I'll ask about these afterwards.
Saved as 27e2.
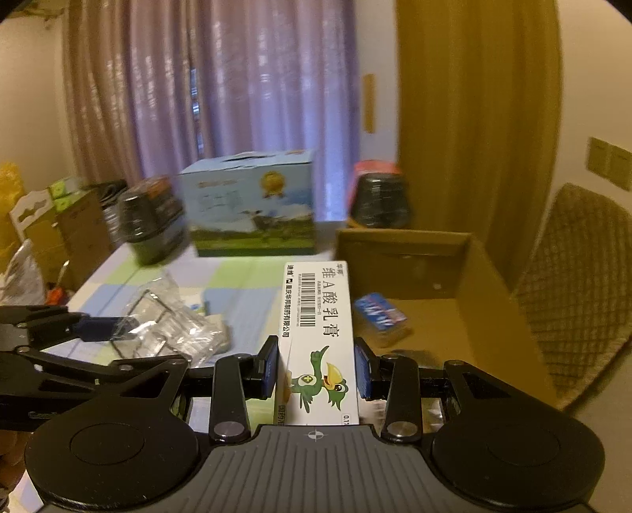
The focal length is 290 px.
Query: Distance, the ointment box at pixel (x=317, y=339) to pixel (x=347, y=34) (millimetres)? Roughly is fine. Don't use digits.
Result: One thousand five hundred twenty-one millimetres
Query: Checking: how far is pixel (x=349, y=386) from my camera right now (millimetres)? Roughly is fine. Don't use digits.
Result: One hundred twenty-one millimetres
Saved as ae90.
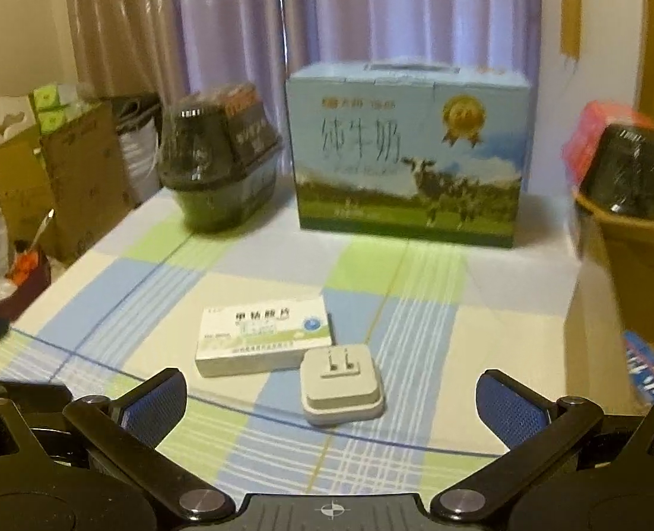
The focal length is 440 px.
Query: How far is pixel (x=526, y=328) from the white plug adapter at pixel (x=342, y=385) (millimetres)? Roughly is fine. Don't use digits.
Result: Two hundred one millimetres
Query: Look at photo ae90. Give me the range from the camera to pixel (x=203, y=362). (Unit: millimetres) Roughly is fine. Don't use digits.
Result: Three hundred eighty millimetres
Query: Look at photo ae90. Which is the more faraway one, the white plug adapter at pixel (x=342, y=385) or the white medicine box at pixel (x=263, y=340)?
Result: The white medicine box
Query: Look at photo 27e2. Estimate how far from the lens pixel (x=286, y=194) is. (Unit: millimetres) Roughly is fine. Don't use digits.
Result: Five hundred sixty-one millimetres
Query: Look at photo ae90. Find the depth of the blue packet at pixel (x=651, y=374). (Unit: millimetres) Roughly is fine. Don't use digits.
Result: Two hundred ninety-five millimetres
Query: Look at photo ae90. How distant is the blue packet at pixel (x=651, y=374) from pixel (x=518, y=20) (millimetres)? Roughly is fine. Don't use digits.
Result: One thousand two hundred twenty-four millimetres
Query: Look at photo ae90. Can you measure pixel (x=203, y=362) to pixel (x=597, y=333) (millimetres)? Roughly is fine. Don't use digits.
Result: Three hundred twenty millimetres
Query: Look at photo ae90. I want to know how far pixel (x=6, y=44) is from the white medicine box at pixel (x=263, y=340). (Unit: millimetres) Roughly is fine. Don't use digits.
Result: One thousand eight hundred eighty-five millimetres
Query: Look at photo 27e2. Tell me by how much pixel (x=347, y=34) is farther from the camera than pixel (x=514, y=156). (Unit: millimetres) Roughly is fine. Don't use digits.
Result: Four hundred forty-four millimetres
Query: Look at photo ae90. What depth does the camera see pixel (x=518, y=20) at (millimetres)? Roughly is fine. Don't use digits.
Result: One thousand one hundred twenty-six millimetres
